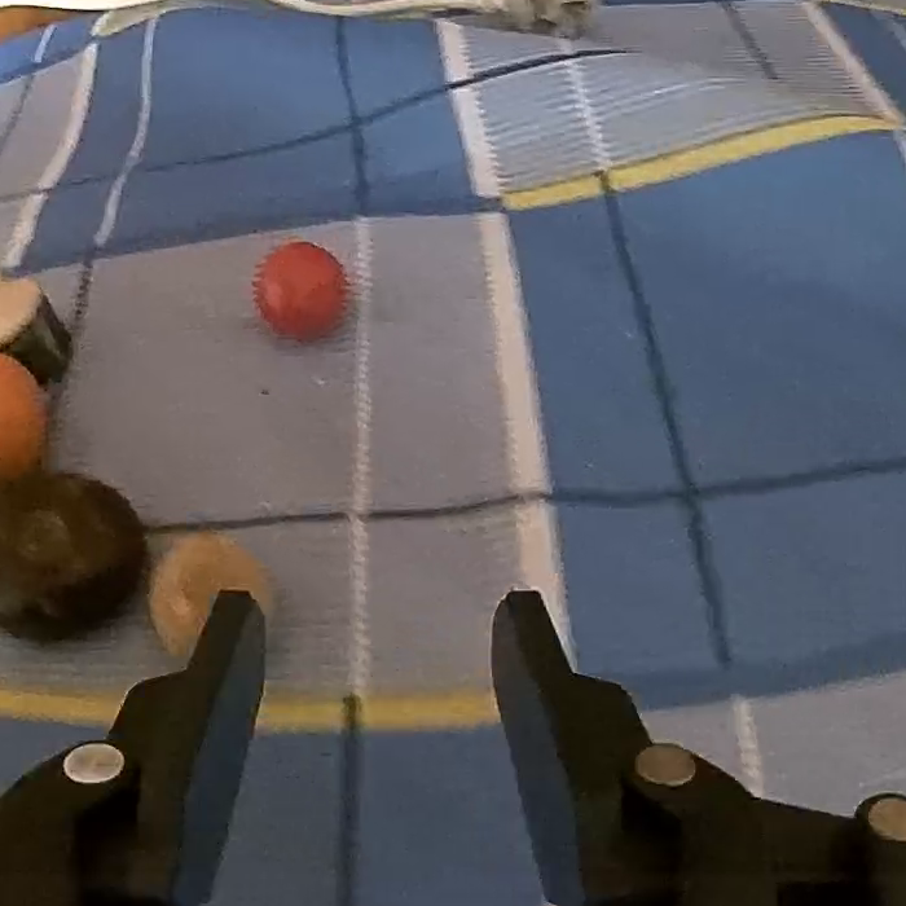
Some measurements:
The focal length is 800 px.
> If the camera pans left, will the red tomato at (302,290) drift toward the middle of the frame?
yes
> To blur out the dark round fruit at (57,553) for privacy, which half of the image can stay sharp, left or right?
right
> To make space for a caption beside the dark round fruit at (57,553), away from the red tomato at (302,290), should the image be padded on the right or left edge?
left
> With a gradient filter shading the lower part of the frame, which of the dark round fruit at (57,553) or the red tomato at (302,290) receives heavier shading?
the dark round fruit
